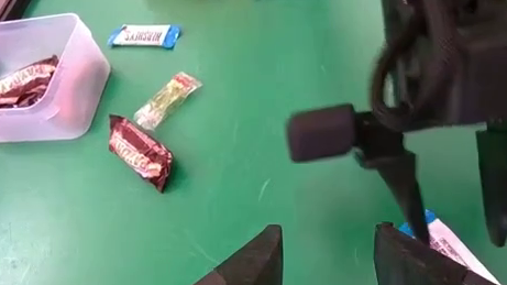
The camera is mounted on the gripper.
Would the candy located at (145,155) go between two walls 8 cm apart? Reply YES or NO.
=> YES
What distance separates the candy located at (145,155) from the camera?
=> 33.6 cm
